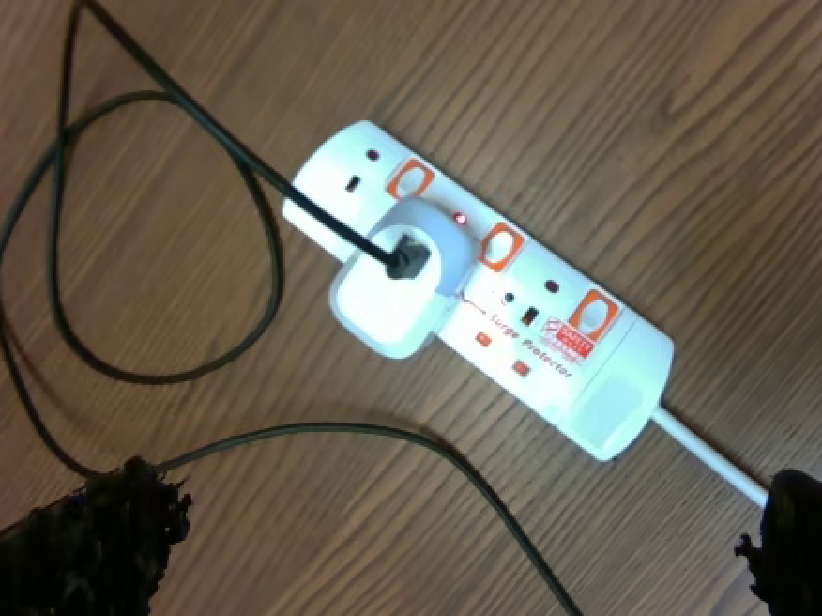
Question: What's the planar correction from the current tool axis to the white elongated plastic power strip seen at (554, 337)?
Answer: Right: 3.7 cm / down: 7.2 cm

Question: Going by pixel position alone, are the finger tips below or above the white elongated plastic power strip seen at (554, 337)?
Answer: Below

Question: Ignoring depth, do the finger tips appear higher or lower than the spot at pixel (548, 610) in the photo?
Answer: Higher

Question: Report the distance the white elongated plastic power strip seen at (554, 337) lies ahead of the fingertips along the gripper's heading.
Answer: Approximately 17.3 cm

